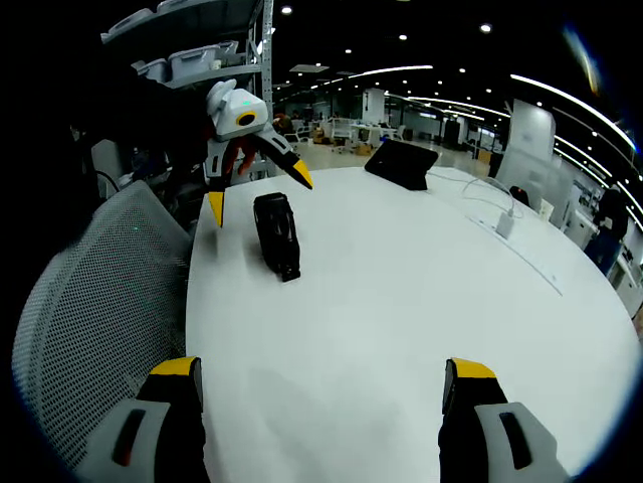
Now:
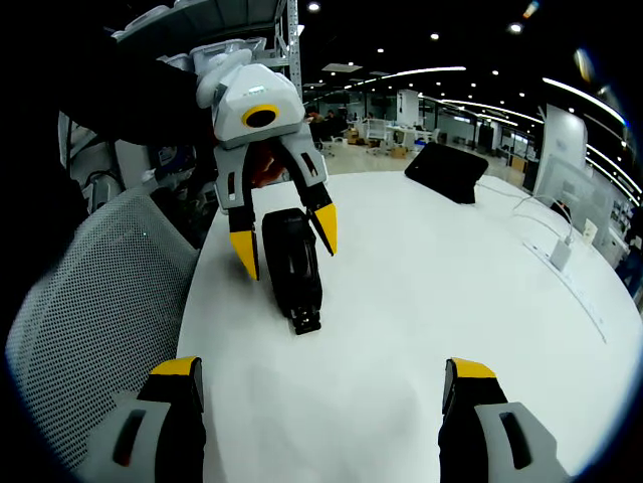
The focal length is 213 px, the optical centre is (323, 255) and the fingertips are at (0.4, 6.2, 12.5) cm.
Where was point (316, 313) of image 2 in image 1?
[296, 266]
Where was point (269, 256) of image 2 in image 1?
[262, 226]
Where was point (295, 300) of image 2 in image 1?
[281, 257]
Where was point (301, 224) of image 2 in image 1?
[283, 201]
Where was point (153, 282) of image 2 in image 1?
[152, 270]
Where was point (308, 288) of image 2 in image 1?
[291, 246]
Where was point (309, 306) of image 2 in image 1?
[291, 261]
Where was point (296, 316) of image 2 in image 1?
[282, 267]
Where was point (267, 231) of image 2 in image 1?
[257, 209]
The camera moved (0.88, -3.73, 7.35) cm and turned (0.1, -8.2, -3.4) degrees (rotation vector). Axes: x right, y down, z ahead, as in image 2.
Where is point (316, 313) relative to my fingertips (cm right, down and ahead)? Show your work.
Same point in image 1: (296, 266)
Lens distortion: small
Corrected for the turn = (296, 266) rotated by (-0.1, 8.2, 3.4) degrees = (326, 266)
Disparity in y = 266 - 313 = -47 px
Pixels from centre = 266 - 255 = 11 px
Depth = (focal length * move down - pixels from centre * move ahead) / disparity = (213 * (-3.73) - 11 * 7.35) / (-47) = (-794.49 - 80.85) / (-47) = -875.34 / (-47) = 18.6 cm
Right of the camera: about -0.7 cm
Down from the camera: about 5.2 cm
From the fingertips = (right, down, depth) - fingertips = (-0.7, 5.2, 18.6) - (0.4, 6.2, 12.5) = (-1.1, -1.0, 6.1) cm
Would the fingertips close on that exact spot? no
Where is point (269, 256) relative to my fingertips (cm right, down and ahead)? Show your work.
Same point in image 1: (262, 226)
Lens distortion: small
Corrected for the turn = (262, 226) rotated by (-0.1, 8.2, 3.4) degrees = (296, 225)
Disparity in y = 225 - 256 = -31 px
Pixels from centre = 225 - 255 = -30 px
Depth = (focal length * move down - pixels from centre * move ahead) / disparity = (213 * (-3.73) - (-30) * 7.35) / (-31) = (-794.49 - (-220.5)) / (-31) = -573.99 / (-31) = 18.5 cm
Right of the camera = (x - centre x) * depth / focal length = (269 - 323) * 18.5 / 213 = -4.7 cm
Down from the camera = (y - centre y) * depth / focal length = (256 - 255) * 18.5 / 213 = 0.1 cm
From the fingertips = (right, down, depth) - fingertips = (-4.7, 0.1, 18.5) - (0.4, 6.2, 12.5) = (-5.1, -6.1, 6.0) cm
Would the fingertips close on that exact spot? no
